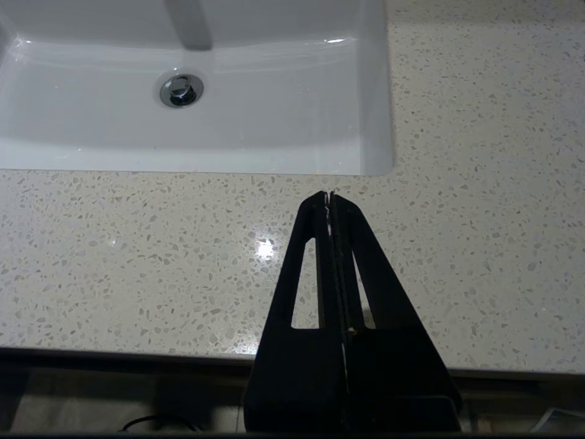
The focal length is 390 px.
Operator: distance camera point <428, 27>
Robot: 30.9 centimeters
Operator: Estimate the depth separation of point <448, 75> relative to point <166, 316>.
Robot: 6.3 centimeters
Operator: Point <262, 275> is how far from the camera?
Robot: 22.4 centimeters
